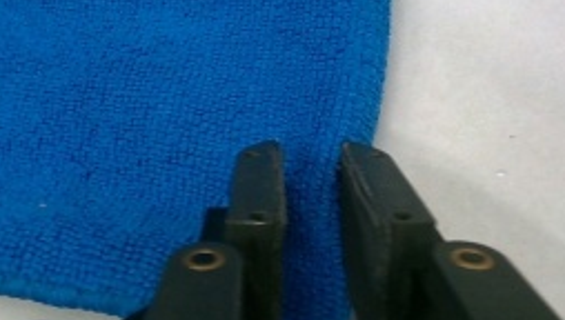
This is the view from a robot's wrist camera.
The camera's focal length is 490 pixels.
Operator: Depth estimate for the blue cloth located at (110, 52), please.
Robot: 12.3 centimetres
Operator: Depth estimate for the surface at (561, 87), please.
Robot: 12.0 centimetres
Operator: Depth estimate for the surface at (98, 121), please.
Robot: 11.1 centimetres
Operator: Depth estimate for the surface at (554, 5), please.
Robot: 13.0 centimetres
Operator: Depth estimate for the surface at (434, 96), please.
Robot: 12.5 centimetres
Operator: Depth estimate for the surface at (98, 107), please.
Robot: 11.4 centimetres
